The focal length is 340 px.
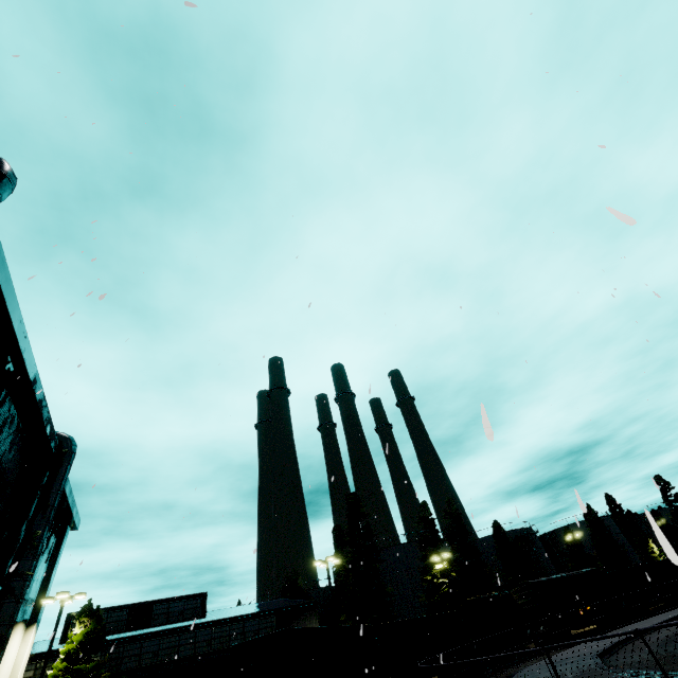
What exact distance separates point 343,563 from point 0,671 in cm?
3252

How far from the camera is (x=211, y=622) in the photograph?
28.5 m

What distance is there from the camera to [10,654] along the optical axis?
67.5 feet

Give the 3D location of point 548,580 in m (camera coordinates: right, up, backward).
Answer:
(21.12, -24.33, -34.22)

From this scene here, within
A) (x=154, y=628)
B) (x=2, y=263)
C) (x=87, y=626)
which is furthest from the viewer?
(x=154, y=628)

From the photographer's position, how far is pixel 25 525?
1903cm

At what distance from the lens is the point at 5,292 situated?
13.0 metres

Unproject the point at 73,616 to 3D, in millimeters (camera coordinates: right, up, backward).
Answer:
(-22017, -22983, -28125)

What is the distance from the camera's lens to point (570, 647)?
2980 cm

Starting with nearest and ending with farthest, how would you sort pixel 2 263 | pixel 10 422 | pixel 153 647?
pixel 2 263
pixel 10 422
pixel 153 647

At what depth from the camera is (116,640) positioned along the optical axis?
25.9 m

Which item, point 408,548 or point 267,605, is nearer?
point 267,605

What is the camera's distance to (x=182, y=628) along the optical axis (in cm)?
2770

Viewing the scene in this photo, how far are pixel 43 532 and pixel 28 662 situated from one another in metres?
15.2

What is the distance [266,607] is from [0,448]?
28.2 m

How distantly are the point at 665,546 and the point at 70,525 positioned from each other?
37512 millimetres

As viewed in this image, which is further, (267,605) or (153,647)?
(267,605)

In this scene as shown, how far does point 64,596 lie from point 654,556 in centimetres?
8135

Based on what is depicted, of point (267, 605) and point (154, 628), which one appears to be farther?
point (267, 605)

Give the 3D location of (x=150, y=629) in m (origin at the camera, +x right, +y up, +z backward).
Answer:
(-15.64, -24.18, -28.19)

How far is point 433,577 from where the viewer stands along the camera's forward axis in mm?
39562

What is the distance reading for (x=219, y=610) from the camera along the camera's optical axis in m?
37.0

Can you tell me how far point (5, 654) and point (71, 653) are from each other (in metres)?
3.48
